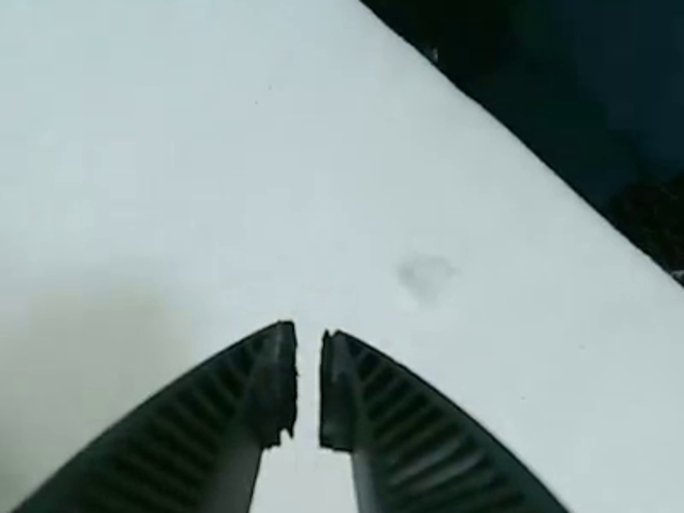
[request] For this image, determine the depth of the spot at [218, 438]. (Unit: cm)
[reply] 10.6 centimetres
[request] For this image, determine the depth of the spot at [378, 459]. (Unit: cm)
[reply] 10.0 centimetres
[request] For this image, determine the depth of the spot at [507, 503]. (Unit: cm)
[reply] 9.2 centimetres
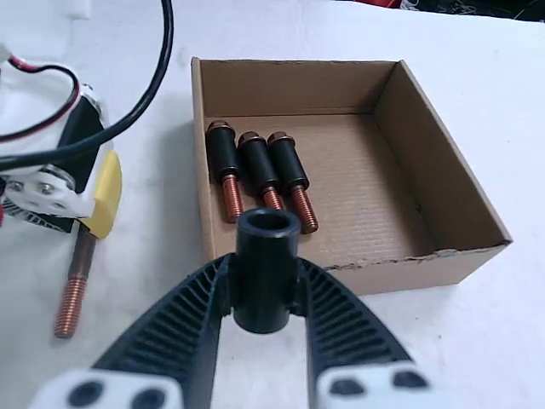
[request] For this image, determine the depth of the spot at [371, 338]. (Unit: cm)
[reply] 9.1 centimetres
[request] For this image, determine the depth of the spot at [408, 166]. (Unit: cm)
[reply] 27.7 centimetres
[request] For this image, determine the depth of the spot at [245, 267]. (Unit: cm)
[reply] 12.1 centimetres
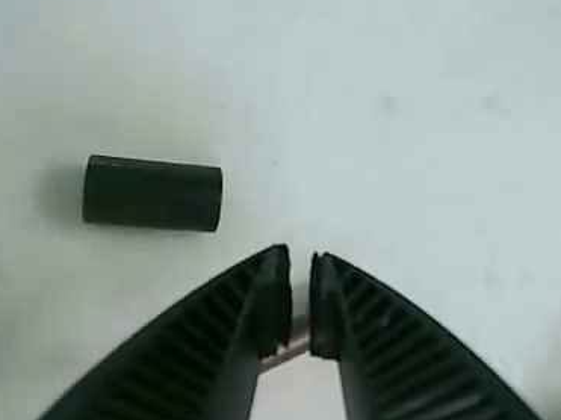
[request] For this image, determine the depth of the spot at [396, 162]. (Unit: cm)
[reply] 20.8 centimetres
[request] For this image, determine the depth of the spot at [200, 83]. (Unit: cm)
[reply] 20.2 centimetres
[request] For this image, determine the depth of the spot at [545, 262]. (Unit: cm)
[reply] 21.0 centimetres
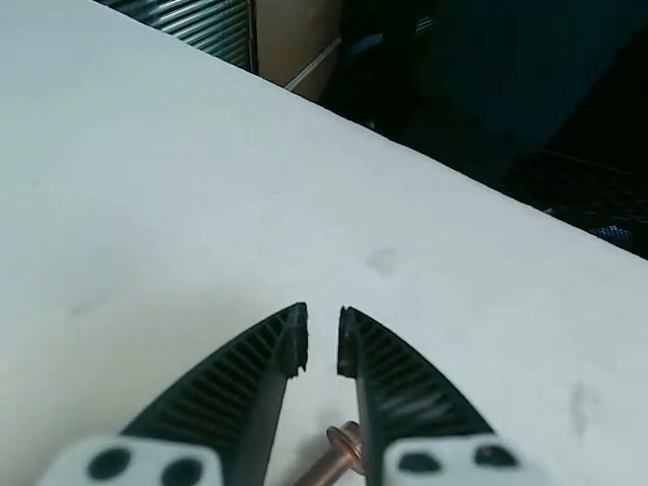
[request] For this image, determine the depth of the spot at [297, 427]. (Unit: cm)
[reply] 18.1 centimetres
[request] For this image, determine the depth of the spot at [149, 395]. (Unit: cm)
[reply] 17.8 centimetres
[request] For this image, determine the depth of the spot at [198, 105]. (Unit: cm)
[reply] 30.3 centimetres
